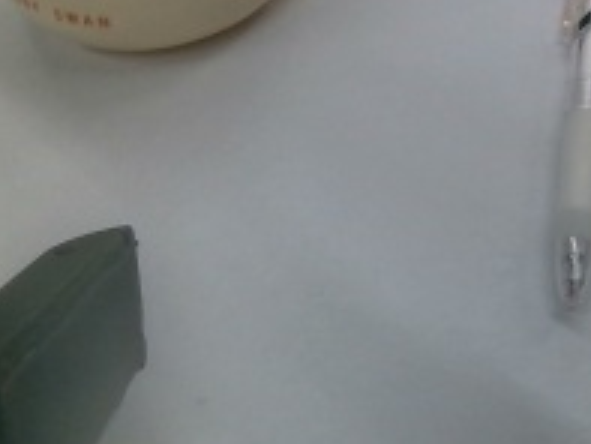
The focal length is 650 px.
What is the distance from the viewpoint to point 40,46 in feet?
0.72

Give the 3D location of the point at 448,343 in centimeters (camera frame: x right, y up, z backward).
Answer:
(3.5, -2.7, -14.4)

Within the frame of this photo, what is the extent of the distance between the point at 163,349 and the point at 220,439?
26 millimetres

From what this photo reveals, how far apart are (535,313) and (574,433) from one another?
0.090ft

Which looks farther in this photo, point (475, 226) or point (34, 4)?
point (34, 4)

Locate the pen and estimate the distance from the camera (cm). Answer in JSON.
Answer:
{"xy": [586, 100], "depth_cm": 16.4}

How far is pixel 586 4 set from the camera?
0.18 m

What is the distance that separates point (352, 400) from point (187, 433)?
36mm

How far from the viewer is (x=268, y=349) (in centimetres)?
15.0

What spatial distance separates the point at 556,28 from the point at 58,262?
0.539 feet

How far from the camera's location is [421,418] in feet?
0.45

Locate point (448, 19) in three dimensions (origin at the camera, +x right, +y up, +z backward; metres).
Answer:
(0.048, 0.064, -0.200)

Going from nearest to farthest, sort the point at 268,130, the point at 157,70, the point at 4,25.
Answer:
the point at 268,130 → the point at 157,70 → the point at 4,25

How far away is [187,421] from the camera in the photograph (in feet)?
0.47

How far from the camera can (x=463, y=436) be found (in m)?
0.13

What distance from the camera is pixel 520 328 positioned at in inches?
5.63

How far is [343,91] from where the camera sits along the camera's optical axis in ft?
0.62

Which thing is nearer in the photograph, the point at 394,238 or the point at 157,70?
the point at 394,238
